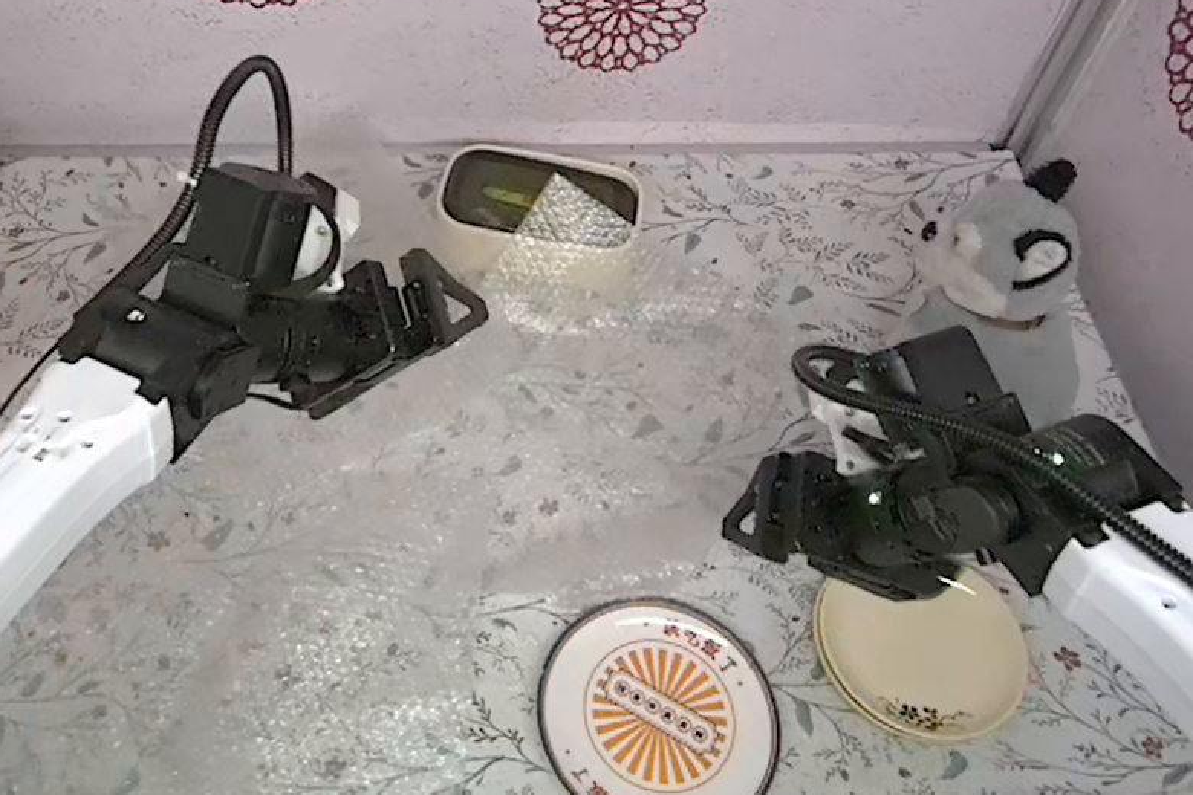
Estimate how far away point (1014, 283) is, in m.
0.891
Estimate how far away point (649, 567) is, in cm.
88.8
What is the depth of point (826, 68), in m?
1.211
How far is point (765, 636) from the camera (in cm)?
90.6
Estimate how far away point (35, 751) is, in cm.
84.2
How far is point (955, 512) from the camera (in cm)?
57.2
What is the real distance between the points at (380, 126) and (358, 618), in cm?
56.6
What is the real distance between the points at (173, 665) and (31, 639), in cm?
11.6
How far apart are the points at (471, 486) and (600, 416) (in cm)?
14.3
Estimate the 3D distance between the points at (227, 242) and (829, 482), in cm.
39.7
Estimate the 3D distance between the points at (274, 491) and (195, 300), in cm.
39.2
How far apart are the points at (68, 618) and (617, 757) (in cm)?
44.3
